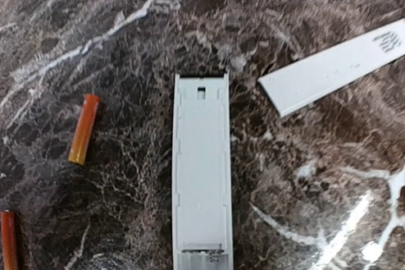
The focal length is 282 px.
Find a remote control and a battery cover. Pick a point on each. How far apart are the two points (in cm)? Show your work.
Remote control: at (202, 202), depth: about 13.2 cm
Battery cover: at (341, 66), depth: about 18.0 cm
Offset in the image plane: about 12.0 cm
Depth offset = 18.0 - 13.2 = 4.8 cm
Straight-line distance = sqrt(offset in the image plane^2 + depth offset^2) = sqrt(12.0^2 + 4.8^2) = 12.9 cm
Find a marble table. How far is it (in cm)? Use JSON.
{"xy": [349, 194], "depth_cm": 16.2}
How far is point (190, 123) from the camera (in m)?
0.140
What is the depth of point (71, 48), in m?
0.173
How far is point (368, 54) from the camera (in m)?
0.185
